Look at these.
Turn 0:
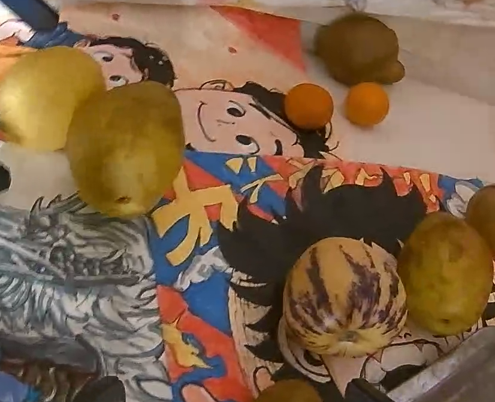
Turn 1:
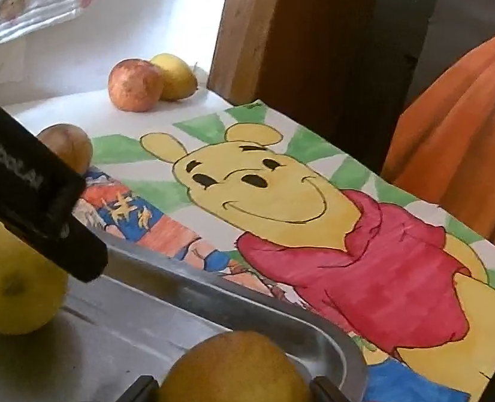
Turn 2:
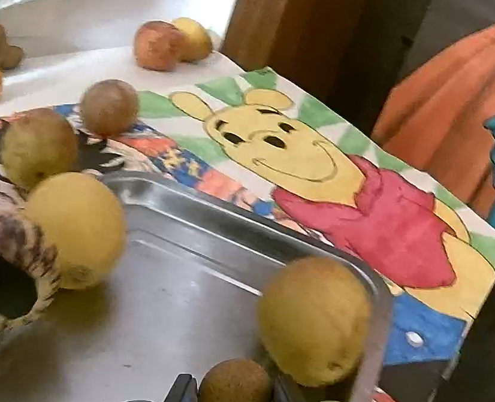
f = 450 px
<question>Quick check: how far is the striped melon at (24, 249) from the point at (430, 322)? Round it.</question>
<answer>0.22 meters</answer>
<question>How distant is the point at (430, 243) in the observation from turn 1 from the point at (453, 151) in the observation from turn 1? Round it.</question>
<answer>0.29 meters</answer>
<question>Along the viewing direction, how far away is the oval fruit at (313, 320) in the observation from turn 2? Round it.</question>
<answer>0.17 meters</answer>
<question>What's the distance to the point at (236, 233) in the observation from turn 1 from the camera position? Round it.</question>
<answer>0.30 meters</answer>
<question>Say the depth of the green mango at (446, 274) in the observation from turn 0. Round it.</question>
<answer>0.19 meters</answer>
